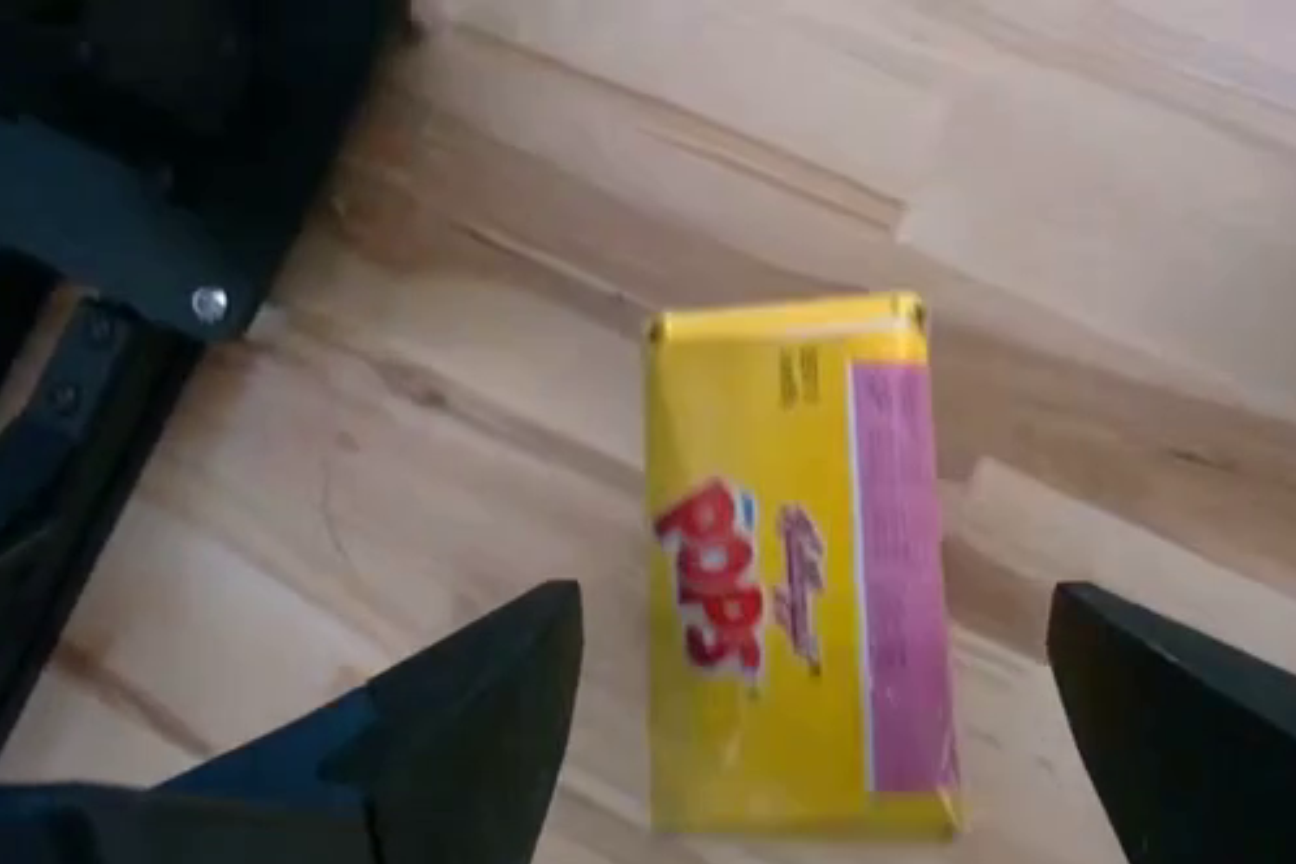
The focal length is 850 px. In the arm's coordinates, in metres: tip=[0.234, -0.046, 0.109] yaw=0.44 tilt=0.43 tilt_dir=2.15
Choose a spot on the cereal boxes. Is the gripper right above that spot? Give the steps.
Cereal boxes: pixel (797, 558)
Where the gripper would land: (827, 622)
Error right in the picture: about -0.004 m
Error up in the picture: about 0.008 m
Picture right, in the arm's axes = (cos(yaw), sin(yaw)) = (cos(0.44), sin(0.44)) = (0.905, 0.426)
Picture up, in the arm's axes = (-sin(yaw), cos(yaw)) = (-0.426, 0.905)
Move = error right * picture right + error up * picture up = -0.004 * (0.905, 0.426) + 0.008 * (-0.426, 0.905) = (-0.007, 0.006) m
Target = tip + move = (0.234, -0.046) + (-0.007, 0.006) = (0.227, -0.040) m
Length of the move = sqrt((-0.007)^2 + 0.006^2) = 0.009 m
Lined up (within 0.02 m)? 0.009 < 0.02, so yes
